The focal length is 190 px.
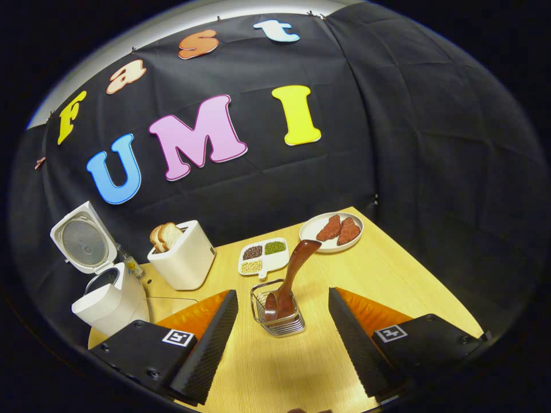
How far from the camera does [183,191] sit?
70.5 centimetres

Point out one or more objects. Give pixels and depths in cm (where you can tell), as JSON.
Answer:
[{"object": "wire holder", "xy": [277, 316]}, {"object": "table", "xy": [400, 275], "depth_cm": 31.3}, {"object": "plate", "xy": [313, 230], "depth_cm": 59.1}, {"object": "divided dish", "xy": [263, 257], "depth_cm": 53.1}]

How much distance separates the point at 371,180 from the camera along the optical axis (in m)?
0.812

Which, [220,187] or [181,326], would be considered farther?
[220,187]

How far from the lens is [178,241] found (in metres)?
0.465

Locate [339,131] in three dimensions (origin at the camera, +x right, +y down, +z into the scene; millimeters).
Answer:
(277, -376, 707)

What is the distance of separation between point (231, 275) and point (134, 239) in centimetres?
62.9

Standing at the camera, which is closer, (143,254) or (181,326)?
(181,326)

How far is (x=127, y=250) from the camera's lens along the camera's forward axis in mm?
715

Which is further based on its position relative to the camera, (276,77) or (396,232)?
(396,232)

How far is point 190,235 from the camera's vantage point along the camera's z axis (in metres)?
0.517

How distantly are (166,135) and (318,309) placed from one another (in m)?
0.842

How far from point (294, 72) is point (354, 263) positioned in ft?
2.781

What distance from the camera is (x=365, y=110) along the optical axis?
684 mm

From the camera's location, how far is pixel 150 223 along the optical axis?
0.719 meters

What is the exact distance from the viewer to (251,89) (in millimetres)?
598

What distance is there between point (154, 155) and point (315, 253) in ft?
2.483

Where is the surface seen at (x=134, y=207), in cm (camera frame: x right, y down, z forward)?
(-66.7, 0.2, 67.6)
